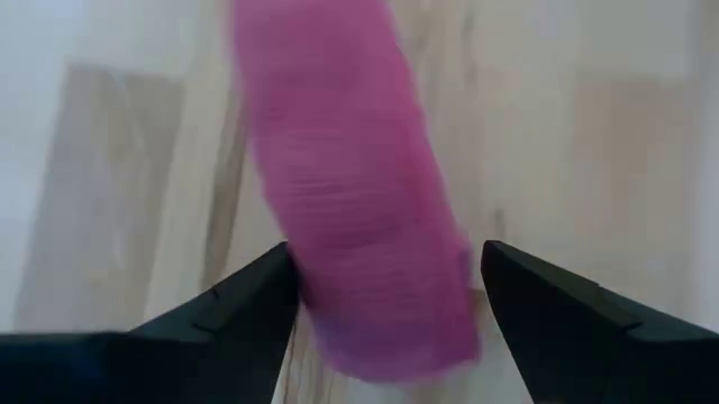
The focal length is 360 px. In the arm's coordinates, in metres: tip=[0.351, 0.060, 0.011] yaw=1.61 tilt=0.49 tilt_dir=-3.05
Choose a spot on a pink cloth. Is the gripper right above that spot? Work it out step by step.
Pink cloth: at (348, 166)
Spot straight below the gripper: (392, 260)
Gap right in the picture ~ -0.012 m
Gap up in the picture ~ 0.025 m
Picture right, in the arm's axes = (cos(yaw), sin(yaw)) = (cos(1.61), sin(1.61)) = (-0.039, 0.999)
Picture up, in the arm's axes = (-sin(yaw), cos(yaw)) = (-0.999, -0.039)
Move = gap right * picture right + gap up * picture up = -0.012 * (-0.039, 0.999) + 0.025 * (-0.999, -0.039) = (-0.025, -0.013) m
Target = tip + move = (0.351, 0.060) + (-0.025, -0.013) = (0.326, 0.047) m
Length of the move = sqrt((-0.025)**2 + (-0.013)**2) = 0.028 m
Lined up (within 0.02 m)? 0.028 >= 0.02, so no
